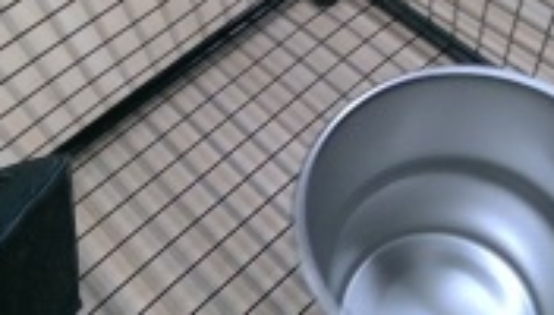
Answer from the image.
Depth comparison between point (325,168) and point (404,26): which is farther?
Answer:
Point (404,26)
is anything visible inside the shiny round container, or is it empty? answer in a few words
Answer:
it looks empty
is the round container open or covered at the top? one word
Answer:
open
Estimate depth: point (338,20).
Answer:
Approximately 11.8 inches
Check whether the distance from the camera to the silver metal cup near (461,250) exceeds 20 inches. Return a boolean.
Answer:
False
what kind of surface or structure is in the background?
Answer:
a black wire grid
